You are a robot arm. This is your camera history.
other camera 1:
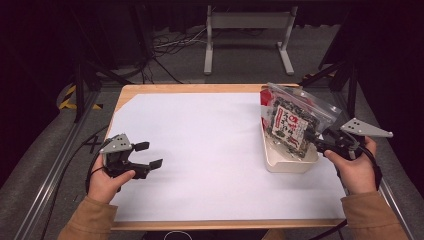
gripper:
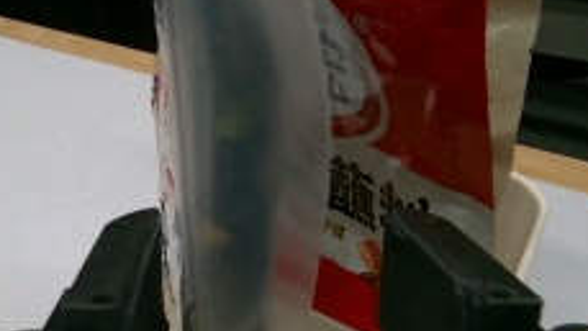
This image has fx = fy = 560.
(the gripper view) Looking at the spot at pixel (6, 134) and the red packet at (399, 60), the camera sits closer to the red packet at (399, 60).
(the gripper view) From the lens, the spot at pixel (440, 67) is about 0.145 m away.
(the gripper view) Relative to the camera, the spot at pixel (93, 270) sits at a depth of 0.079 m.
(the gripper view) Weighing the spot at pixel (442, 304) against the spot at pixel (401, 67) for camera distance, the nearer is the spot at pixel (442, 304).
